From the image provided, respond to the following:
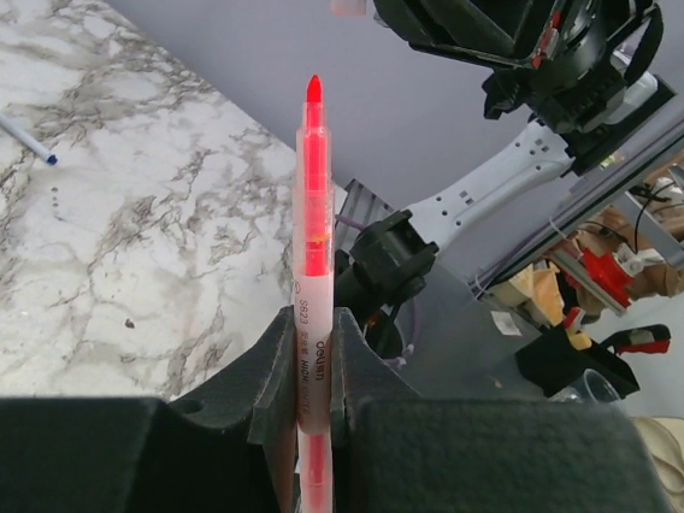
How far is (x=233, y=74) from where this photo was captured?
0.763m

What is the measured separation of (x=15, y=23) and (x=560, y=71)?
0.617 metres

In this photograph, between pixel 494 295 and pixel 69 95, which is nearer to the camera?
pixel 69 95

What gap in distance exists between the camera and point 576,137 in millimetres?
495

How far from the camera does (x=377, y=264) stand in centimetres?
50.4

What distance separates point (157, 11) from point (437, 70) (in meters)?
0.446

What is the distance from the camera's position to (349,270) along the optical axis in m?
0.557

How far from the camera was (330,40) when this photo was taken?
0.710 meters

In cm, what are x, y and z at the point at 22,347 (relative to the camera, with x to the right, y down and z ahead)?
(-23.7, 6.7, 34.4)

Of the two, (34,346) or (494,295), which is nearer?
(34,346)

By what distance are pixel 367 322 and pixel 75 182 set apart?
1.162 feet

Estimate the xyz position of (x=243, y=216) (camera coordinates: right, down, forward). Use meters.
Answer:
(-0.124, -0.051, 0.598)

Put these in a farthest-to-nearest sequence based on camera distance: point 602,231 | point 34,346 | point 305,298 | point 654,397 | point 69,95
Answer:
point 654,397 > point 602,231 > point 69,95 > point 34,346 > point 305,298

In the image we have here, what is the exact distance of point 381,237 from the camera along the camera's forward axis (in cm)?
50.4

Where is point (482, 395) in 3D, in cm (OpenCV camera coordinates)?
(20.1, 19.9, 67.5)

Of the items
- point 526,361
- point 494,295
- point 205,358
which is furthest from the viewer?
point 494,295

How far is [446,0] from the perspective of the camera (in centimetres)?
14.7

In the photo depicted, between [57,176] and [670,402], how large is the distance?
8.929 ft

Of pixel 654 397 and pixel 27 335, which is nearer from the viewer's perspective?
pixel 27 335

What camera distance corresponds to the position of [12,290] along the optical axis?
364 millimetres

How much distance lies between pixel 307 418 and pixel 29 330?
0.323 m

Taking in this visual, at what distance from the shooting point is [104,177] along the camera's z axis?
49.4 cm

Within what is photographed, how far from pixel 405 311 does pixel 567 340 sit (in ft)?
0.871
